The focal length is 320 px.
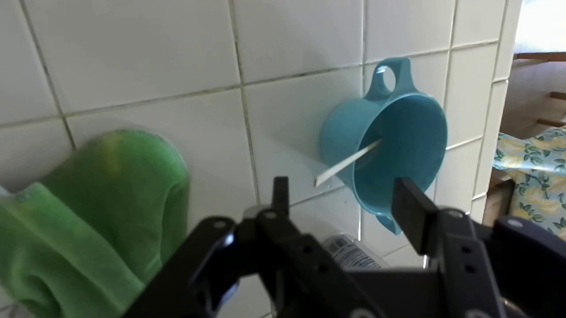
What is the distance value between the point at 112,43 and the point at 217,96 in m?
0.070

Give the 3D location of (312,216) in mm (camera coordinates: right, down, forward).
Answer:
(27, 54, 305)

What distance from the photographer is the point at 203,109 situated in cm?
22.5

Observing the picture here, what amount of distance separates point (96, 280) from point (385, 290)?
178 millimetres

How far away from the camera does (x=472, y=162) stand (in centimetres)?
40.5

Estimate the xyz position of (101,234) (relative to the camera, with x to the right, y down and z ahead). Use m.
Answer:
(-0.114, 0.047, 0.203)

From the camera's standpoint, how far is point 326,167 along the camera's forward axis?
0.963 feet

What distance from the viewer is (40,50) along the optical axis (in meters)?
0.174

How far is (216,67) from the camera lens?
0.220 m

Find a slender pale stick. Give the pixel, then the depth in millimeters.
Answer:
(348, 162), 229 millimeters

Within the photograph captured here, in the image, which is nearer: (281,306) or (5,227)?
(281,306)

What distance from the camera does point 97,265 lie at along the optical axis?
7.48 inches

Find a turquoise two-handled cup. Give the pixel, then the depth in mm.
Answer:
[408, 141], 278 mm

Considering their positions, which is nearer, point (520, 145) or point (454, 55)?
point (454, 55)

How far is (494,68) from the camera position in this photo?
1.201 feet

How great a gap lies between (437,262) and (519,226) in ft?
0.121

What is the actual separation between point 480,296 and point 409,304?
0.65 inches

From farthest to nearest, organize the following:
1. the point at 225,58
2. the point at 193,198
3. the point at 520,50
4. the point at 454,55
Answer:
the point at 520,50 > the point at 454,55 > the point at 193,198 > the point at 225,58

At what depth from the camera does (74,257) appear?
182 millimetres
